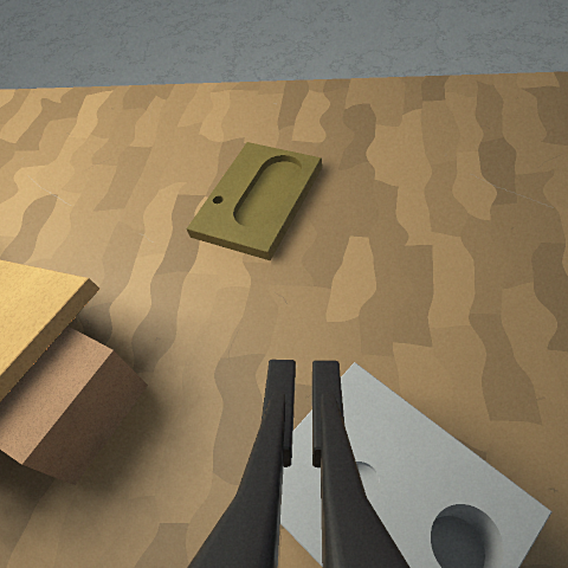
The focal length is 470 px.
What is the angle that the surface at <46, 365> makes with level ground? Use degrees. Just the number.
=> 0
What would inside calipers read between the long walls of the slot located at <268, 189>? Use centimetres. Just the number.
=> 3.6
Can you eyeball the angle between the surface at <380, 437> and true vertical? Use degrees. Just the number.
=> 90
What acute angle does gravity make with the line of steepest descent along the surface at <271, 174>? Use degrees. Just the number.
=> 89
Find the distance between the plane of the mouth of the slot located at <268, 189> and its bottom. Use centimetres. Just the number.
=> 0.7
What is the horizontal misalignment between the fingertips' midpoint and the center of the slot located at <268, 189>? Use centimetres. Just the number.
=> 21.5
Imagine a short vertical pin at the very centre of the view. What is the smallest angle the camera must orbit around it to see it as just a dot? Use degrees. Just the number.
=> 35
